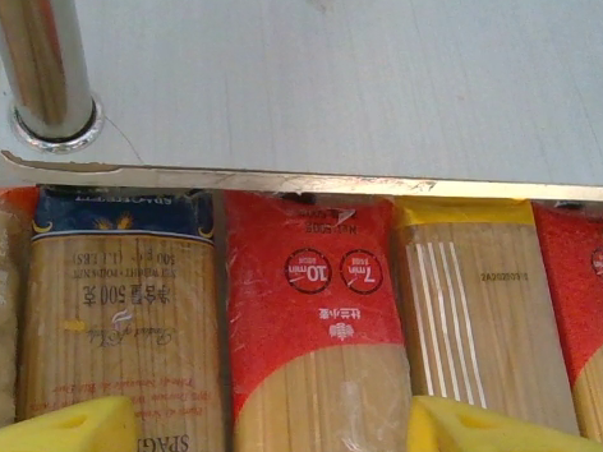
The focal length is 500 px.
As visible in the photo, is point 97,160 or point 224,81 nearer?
point 97,160

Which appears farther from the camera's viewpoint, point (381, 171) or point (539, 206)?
point (539, 206)

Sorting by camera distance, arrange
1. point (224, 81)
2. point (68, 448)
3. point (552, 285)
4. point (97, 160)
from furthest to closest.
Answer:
1. point (552, 285)
2. point (224, 81)
3. point (97, 160)
4. point (68, 448)

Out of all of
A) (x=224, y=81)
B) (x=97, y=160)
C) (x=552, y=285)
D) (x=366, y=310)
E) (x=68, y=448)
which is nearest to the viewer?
(x=68, y=448)

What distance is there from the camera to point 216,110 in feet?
0.640

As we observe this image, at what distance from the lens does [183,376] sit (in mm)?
192

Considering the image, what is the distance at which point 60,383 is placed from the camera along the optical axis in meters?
0.177

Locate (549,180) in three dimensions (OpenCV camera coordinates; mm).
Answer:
(113, -21, 237)

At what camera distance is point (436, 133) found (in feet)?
0.738

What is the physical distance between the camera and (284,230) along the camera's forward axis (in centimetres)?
22.8

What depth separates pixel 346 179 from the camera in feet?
0.673

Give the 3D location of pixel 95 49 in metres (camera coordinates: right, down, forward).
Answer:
(-0.079, -0.068, 0.188)

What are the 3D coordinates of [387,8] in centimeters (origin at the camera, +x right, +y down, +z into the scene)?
(4.1, -10.5, 24.5)

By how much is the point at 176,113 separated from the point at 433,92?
0.386ft

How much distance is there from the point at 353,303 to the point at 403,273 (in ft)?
0.134

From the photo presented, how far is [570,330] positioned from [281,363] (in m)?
0.156

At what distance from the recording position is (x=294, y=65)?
0.704 ft

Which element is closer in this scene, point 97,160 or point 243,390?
point 97,160

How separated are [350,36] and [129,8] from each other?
0.318 ft

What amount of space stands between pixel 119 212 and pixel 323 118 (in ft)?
0.308

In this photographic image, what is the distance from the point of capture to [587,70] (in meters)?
0.274

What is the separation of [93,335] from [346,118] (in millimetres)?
134

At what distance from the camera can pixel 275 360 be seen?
0.207 meters
